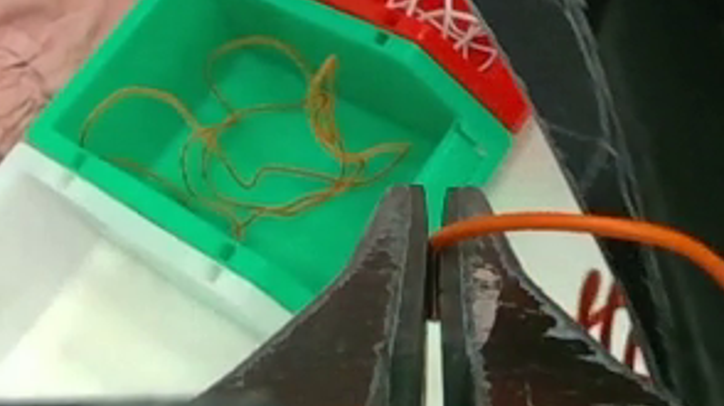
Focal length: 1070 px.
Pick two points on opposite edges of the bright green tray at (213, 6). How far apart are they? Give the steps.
Actual size ≈ 12.0 cm
Edge pixels: (199, 249), (349, 15)
Size in the image = sqrt((349 - 199)^2 + (249 - 15)^2) = 278 px
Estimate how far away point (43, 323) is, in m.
0.514
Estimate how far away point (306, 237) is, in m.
0.505
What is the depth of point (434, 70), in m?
0.464
